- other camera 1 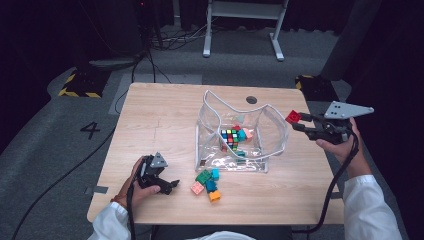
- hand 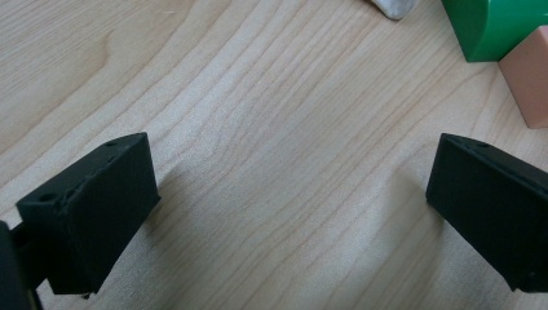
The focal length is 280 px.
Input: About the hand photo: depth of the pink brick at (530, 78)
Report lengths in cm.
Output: approximately 10.5 cm
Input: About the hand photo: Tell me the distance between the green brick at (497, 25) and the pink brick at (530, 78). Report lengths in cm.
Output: approximately 2.4 cm
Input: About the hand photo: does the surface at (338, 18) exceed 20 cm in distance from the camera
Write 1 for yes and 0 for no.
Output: 0
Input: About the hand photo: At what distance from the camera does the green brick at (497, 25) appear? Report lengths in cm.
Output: approximately 10.6 cm
